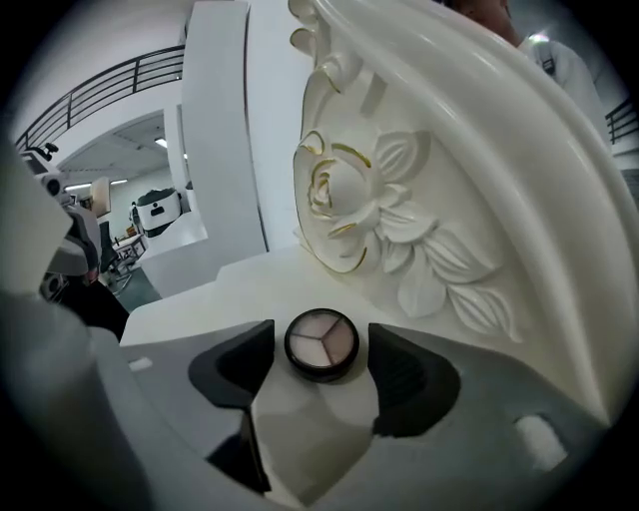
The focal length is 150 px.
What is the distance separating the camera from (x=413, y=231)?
0.069 m

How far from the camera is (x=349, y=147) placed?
0.078m

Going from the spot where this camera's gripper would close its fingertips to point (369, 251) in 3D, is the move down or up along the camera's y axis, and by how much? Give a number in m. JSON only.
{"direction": "up", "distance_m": 0.052}

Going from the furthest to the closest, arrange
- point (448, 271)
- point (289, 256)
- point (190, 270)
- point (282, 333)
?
1. point (190, 270)
2. point (289, 256)
3. point (282, 333)
4. point (448, 271)

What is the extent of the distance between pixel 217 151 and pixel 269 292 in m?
0.621

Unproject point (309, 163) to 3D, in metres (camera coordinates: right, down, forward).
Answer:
(-0.009, -0.076, 0.121)

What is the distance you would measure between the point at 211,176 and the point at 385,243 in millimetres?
672

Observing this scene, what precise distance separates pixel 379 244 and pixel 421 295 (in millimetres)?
39

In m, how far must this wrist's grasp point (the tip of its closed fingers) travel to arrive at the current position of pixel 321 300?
0.035

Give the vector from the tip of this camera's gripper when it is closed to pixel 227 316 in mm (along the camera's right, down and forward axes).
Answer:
(-84, 14, 21)

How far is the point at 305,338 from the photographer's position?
3.77 inches

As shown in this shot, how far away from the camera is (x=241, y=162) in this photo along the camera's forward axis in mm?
521

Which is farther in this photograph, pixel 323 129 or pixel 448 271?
pixel 323 129

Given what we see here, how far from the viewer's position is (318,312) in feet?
0.327

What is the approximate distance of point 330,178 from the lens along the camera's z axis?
0.087 metres

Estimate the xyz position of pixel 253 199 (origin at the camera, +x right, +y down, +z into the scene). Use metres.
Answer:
(-0.289, -0.222, 0.611)

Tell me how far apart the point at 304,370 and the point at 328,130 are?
0.160 m

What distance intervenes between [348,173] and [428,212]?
0.048 m

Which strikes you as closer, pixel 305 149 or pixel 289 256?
pixel 305 149

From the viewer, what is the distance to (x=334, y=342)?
0.086 m

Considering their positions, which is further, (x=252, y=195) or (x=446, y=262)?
(x=252, y=195)

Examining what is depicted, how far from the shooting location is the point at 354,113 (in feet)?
0.224

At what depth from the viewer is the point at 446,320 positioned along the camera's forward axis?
0.062 m

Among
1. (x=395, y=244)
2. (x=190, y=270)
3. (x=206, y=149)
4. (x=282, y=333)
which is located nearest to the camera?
(x=395, y=244)

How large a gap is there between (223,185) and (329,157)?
613mm

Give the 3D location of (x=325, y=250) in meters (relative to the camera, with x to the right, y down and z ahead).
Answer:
(0.007, 0.000, 0.141)

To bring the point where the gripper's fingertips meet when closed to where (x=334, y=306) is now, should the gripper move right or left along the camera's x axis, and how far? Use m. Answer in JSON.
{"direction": "right", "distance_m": 0.021}
